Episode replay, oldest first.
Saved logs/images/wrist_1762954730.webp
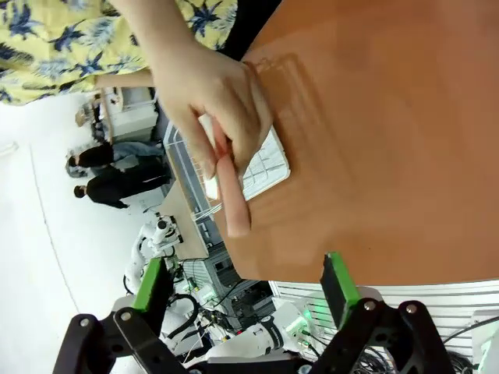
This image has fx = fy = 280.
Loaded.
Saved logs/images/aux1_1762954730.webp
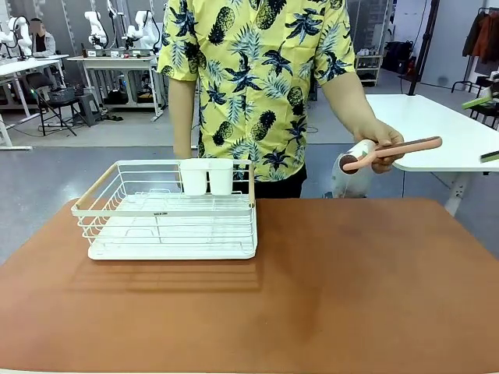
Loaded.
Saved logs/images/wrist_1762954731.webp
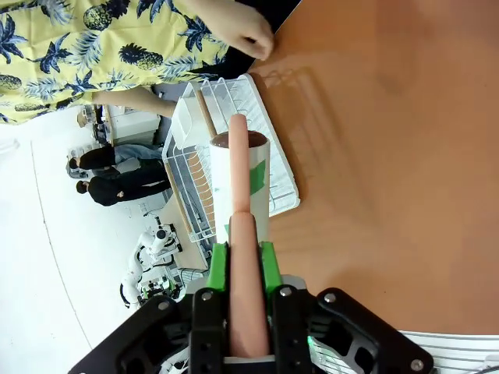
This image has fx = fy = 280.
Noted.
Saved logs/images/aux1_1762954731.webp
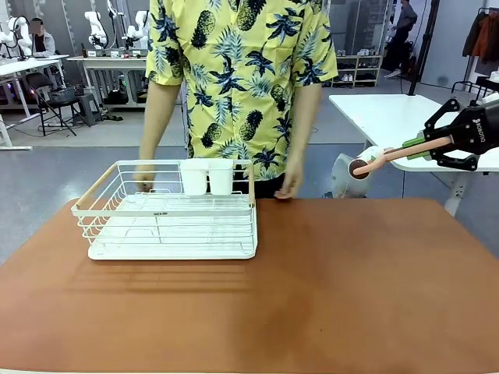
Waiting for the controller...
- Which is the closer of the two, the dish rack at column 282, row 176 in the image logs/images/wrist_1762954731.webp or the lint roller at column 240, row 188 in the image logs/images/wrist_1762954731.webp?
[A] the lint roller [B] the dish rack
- [A]
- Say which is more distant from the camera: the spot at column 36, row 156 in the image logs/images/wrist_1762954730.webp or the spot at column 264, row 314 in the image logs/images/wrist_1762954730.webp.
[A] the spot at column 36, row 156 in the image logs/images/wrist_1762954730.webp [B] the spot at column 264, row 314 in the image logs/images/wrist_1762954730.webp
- [A]
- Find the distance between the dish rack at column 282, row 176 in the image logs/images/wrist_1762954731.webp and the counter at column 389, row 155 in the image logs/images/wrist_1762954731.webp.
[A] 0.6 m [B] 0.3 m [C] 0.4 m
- [B]
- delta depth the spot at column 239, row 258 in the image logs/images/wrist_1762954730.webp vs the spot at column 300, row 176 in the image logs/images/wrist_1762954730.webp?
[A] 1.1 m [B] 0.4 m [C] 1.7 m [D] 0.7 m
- [B]
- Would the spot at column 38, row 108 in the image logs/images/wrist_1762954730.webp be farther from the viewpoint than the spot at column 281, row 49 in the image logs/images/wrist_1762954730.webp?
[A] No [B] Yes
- [B]
